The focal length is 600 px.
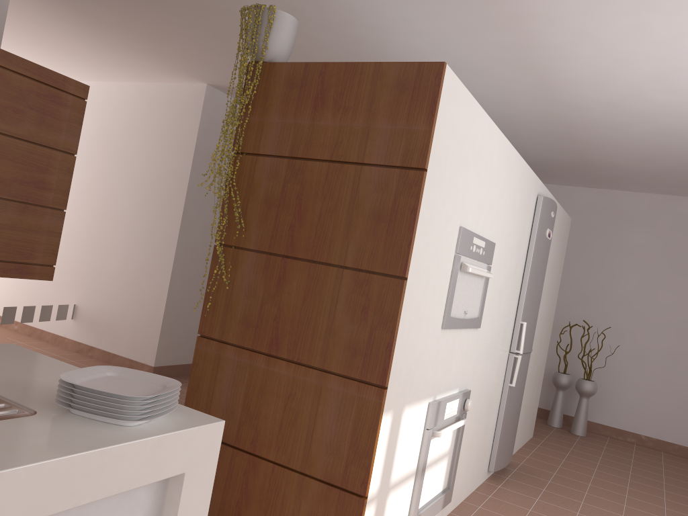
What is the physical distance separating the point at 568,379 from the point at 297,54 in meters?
4.15

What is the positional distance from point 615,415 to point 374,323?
4836 mm

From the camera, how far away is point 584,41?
291 centimetres

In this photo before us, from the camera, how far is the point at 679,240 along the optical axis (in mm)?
5903

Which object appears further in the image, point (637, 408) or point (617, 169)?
point (637, 408)

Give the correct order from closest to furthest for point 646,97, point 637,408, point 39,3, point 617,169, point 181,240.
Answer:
point 646,97 < point 39,3 < point 181,240 < point 617,169 < point 637,408

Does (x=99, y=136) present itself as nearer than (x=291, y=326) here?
No

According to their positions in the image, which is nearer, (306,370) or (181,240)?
(306,370)

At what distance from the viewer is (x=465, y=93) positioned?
7.87 ft

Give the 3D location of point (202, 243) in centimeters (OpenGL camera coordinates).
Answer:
(-124, 13, -523)

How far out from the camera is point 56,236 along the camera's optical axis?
11.7 ft

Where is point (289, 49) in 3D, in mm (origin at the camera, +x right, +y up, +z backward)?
(-236, 900, -2571)

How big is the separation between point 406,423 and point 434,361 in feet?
1.05

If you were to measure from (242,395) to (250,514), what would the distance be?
0.46 meters

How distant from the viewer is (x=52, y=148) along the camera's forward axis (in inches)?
137

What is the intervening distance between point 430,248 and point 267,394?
86cm

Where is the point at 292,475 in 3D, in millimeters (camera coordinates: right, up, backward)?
(-197, -833, -2283)

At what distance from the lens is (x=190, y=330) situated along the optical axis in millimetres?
5270

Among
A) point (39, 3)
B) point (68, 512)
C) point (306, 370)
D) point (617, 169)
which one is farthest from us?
point (617, 169)

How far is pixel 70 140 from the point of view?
3.55 meters

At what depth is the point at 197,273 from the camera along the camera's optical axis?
523 cm

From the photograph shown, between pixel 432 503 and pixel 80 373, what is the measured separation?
79.6 inches

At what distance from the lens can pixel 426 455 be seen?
261 cm
